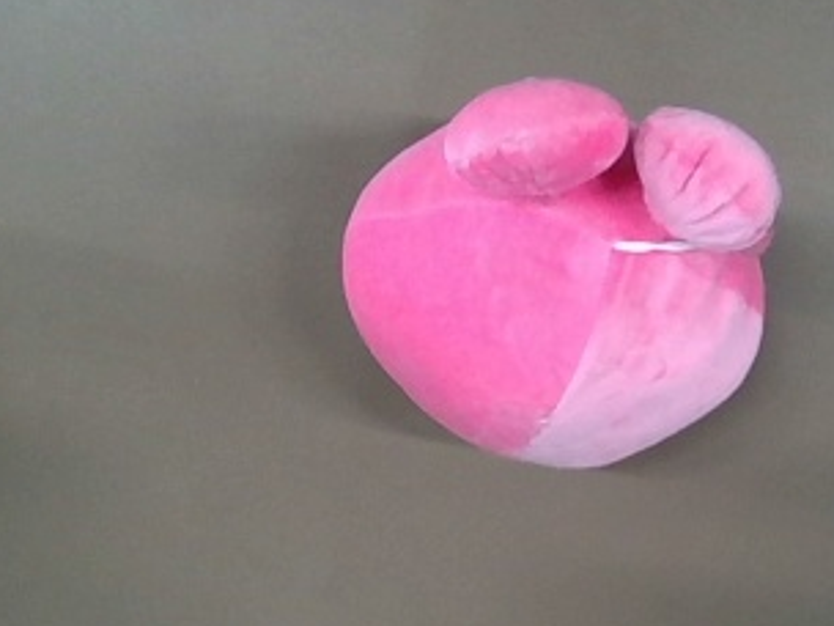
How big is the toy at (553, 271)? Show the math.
True size ≈ 17.8 cm
Edges: (351, 223), (761, 322)
Size in the image = √((761 - 351)² + (322 - 223)²) = 422 px
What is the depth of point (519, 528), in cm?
56.3
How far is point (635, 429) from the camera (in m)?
0.45
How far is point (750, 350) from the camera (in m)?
0.46
